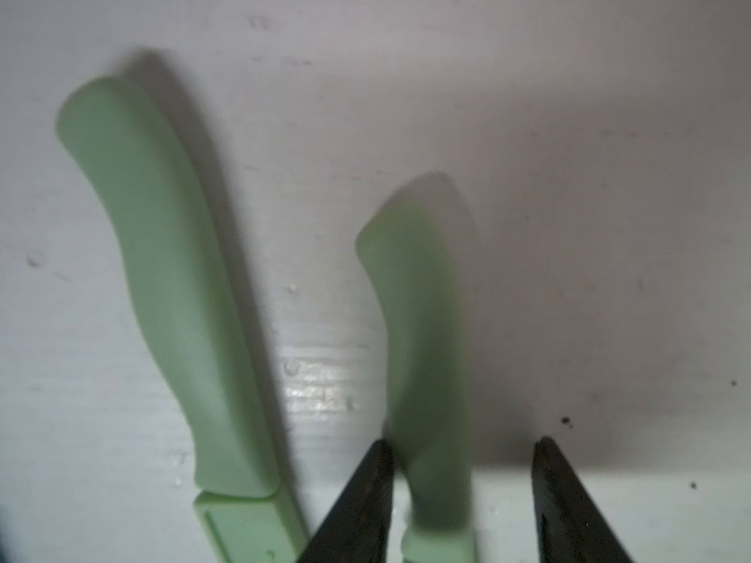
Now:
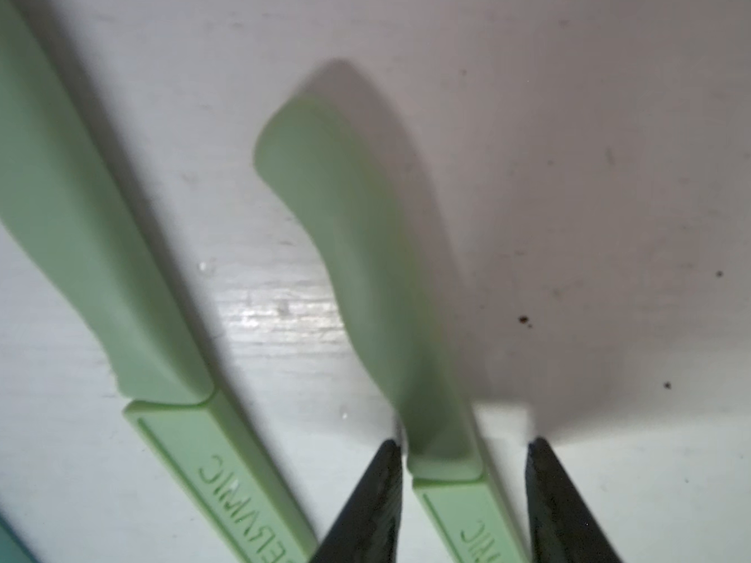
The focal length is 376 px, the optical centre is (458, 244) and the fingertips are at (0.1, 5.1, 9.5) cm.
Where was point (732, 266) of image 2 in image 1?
[742, 375]
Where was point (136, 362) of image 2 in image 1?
[218, 454]
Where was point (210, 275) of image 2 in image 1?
[293, 374]
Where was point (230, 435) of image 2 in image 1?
[289, 529]
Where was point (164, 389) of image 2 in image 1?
[238, 482]
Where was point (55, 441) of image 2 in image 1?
[110, 533]
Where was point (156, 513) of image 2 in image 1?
out of view
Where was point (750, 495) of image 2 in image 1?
out of view
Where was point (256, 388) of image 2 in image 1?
[313, 481]
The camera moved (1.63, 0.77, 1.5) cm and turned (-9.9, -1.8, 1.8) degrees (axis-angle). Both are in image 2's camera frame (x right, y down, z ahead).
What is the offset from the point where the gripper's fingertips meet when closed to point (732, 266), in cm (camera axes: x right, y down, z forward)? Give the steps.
Match in image 1: (742, 375)
Lens distortion: small, but non-square pixels can throw off triangulation
Estimated depth ≈ 8.1 cm
Right of the camera = (x − centre x) × depth ÷ focal length = (732 − 458) × 8.1 ÷ 376 = 5.9 cm
Down from the camera = (y − centre y) × depth ÷ focal length = (266 − 244) × 8.1 ÷ 376 = 0.5 cm
From the fingertips = (right, down, depth) − fingertips = (5.9, 0.5, 8.1) − (0.1, 5.1, 9.5) = (5.8, -4.6, -1.4) cm
Would the fingertips close on that exact spot? no
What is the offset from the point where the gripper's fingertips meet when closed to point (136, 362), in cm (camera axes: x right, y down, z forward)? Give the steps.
Match in image 1: (218, 454)
Lens distortion: small
Corrected for the turn = (218, 454) rotated by (9.9, 1.8, -1.8) degrees = (257, 379)
Parallax in x = 257 − 136 = 121 px
Pixels from centre = 257 − 458 = -201 px
Depth = (focal length × move right − pixels from centre × move ahead) ÷ parallax = (376 × 1.63 − (-201) × 1.5) ÷ 121 = (612.88 − (-301.5)) ÷ 121 = 914.38 ÷ 121 = 7.6 cm
Right of the camera ≈ -6.5 cm
Down from the camera ≈ 2.2 cm
From the fingertips = (right, down, depth) − fingertips = (-6.5, 2.2, 7.6) − (0.1, 5.1, 9.5) = (-6.6, -2.9, -1.9) cm
Would the fingertips close on that exact spot? no
